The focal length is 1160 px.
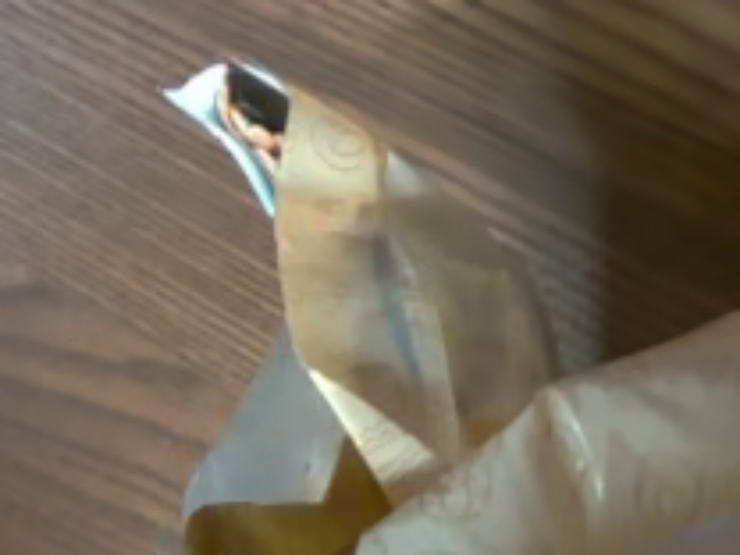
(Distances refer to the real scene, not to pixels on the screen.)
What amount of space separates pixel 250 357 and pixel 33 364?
81 millimetres

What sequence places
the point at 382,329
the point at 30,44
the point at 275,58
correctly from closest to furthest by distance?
1. the point at 382,329
2. the point at 275,58
3. the point at 30,44

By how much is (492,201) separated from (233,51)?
0.063 m

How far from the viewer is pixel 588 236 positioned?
0.672 feet

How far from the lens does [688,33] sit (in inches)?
7.13

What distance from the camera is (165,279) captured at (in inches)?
11.07

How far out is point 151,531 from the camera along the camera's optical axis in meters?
0.324

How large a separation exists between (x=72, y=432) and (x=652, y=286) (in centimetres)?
18.5

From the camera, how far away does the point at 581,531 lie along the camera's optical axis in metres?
0.072

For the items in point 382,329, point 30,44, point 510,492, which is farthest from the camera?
point 30,44

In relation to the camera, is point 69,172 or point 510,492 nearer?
point 510,492

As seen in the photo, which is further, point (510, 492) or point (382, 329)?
point (382, 329)

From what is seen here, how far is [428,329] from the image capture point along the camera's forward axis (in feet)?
0.370

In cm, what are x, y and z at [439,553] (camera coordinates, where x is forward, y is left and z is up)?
(7.1, -0.4, -1.7)

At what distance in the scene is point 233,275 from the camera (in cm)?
26.7

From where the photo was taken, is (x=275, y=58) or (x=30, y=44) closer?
(x=275, y=58)

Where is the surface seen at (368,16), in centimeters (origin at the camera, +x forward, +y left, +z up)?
(22.0, -0.1, 4.7)

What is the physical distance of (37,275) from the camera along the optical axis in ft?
1.021

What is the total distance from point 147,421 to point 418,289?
20.2cm

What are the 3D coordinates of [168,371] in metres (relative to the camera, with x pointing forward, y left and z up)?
(0.293, 0.046, -0.023)

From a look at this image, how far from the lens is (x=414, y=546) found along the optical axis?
0.072 m

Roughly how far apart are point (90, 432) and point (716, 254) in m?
0.191

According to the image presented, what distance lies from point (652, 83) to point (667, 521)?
128mm
